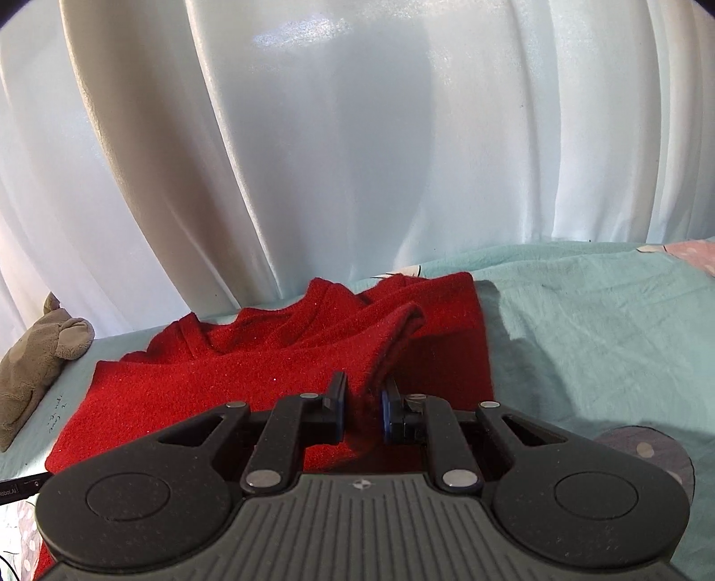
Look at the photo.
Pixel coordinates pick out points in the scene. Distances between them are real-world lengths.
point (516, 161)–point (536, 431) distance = 30.6 cm.
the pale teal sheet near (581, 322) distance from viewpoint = 22.8 cm.
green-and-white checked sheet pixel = No green-and-white checked sheet in this image.
